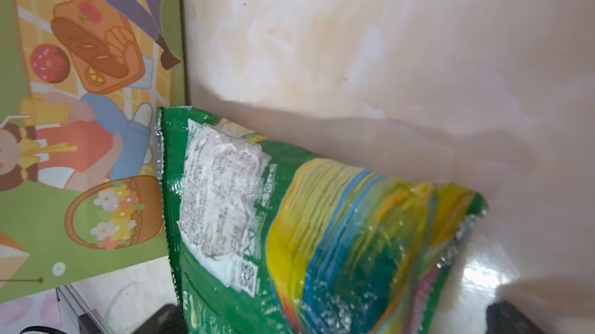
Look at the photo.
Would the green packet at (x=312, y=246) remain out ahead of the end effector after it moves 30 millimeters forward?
No
